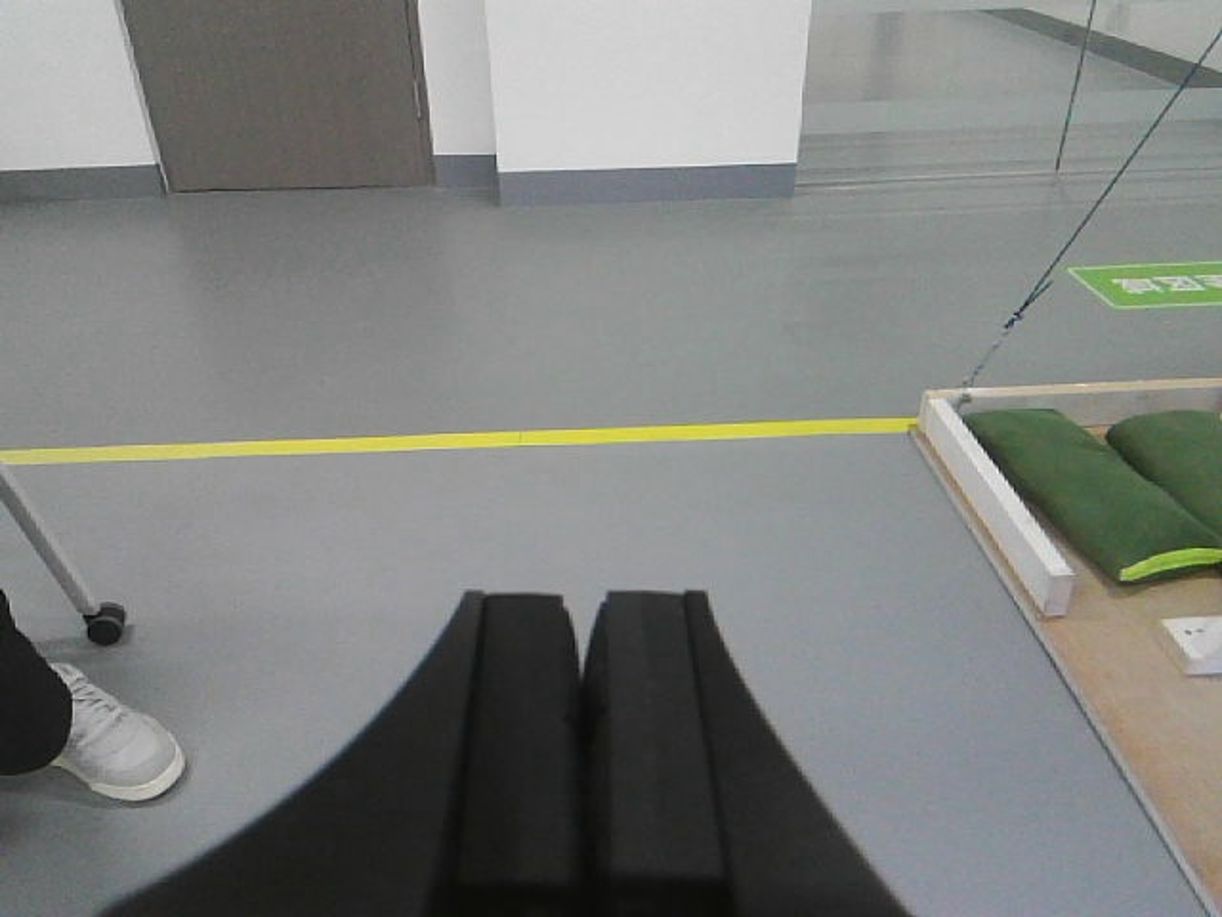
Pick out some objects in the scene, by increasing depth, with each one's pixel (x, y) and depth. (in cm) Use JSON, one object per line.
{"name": "white sneaker", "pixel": [121, 753], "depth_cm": 114.4}
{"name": "white power socket", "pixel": [1196, 642], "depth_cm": 124.5}
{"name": "black caster wheel", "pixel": [105, 627], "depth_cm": 136.4}
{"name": "green cushion", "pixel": [1119, 520], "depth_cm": 139.8}
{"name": "white wooden frame", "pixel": [1016, 545], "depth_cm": 141.1}
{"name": "green cushion", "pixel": [1180, 451], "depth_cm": 155.1}
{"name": "gray door", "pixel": [241, 94], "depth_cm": 309.3}

